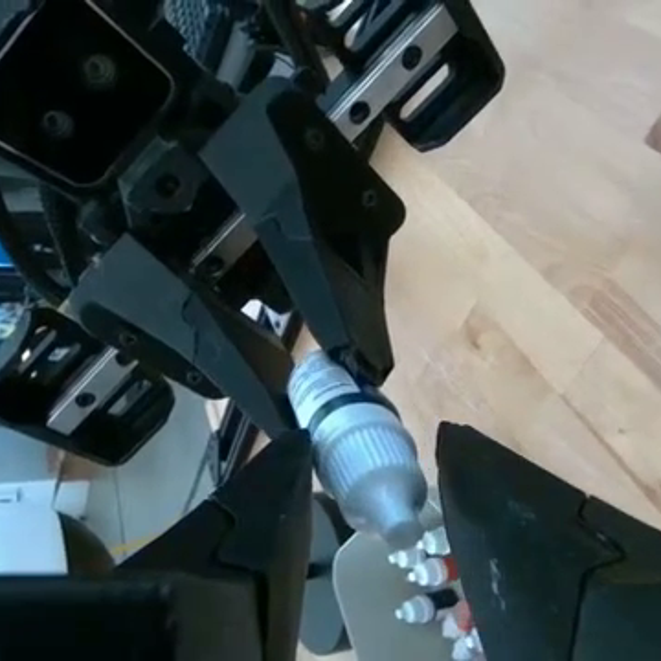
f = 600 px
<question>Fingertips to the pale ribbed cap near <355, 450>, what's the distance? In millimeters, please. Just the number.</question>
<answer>10</answer>
